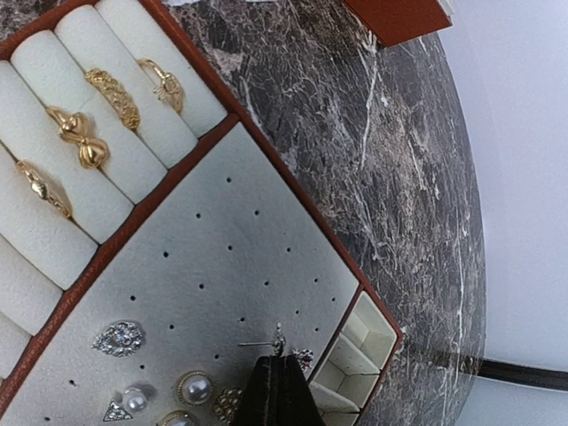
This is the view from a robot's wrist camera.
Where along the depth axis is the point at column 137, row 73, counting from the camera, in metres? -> 0.072 m
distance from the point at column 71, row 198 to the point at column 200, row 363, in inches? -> 2.3 in
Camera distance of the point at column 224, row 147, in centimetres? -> 8.9 cm
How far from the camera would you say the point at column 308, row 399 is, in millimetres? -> 66 mm
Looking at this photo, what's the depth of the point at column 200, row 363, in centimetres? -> 8.1 cm
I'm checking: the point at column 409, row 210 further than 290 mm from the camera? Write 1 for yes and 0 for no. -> 0
